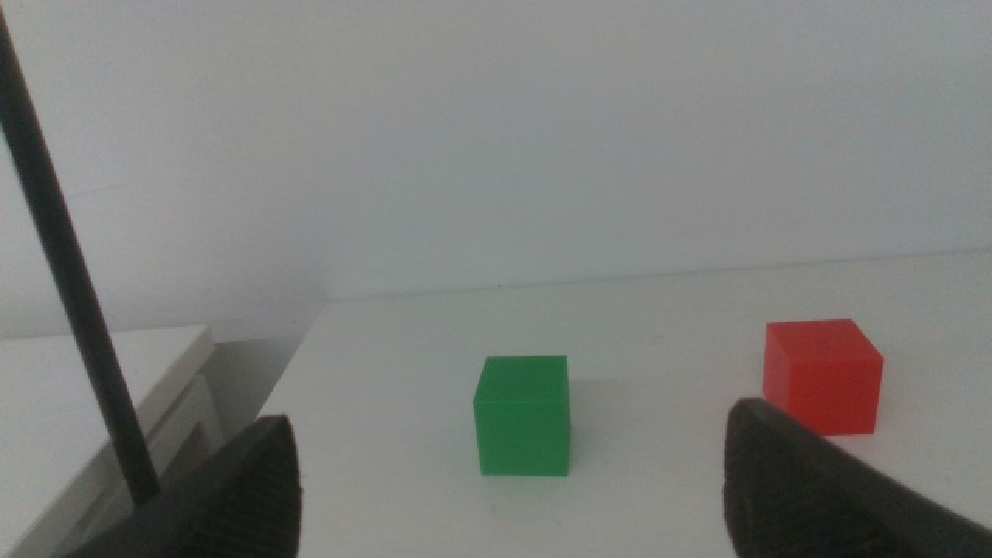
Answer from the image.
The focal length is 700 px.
Along the image's horizontal, which way should someone push the green cube located at column 521, row 394 to move it toward the red cube located at column 825, row 361, left or right? -> Right
From the camera's view, which of the two is not the leftmost: the green cube located at column 521, row 394 or the red cube located at column 825, row 361? -> The red cube
